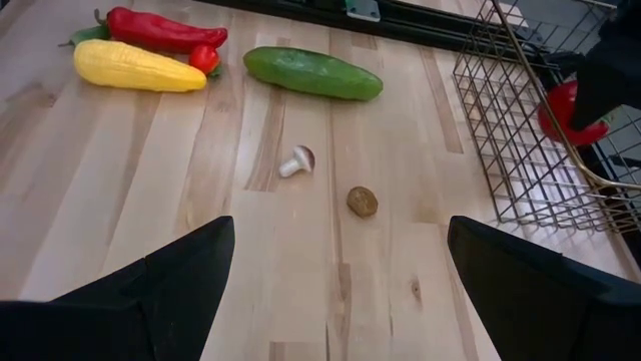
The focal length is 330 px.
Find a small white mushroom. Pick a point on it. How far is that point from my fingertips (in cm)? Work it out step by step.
Where the fingertips would meet: pixel (351, 233), depth: about 10.9 cm
Small white mushroom: pixel (303, 161), depth: about 32.1 cm
Ahead = object depth - fingertip depth = 32.1 - 10.9 = 21.2 cm
Right of the fingertips: about -2.6 cm
Down from the fingertips: about -3.4 cm
Total distance = sqrt(ahead^2 + right^2 + down^2) = sqrt(21.2^2 + (-2.6)^2 + (-3.4)^2) = 21.6 cm
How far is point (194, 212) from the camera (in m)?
0.285
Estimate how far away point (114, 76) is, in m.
0.318
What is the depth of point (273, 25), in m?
0.445
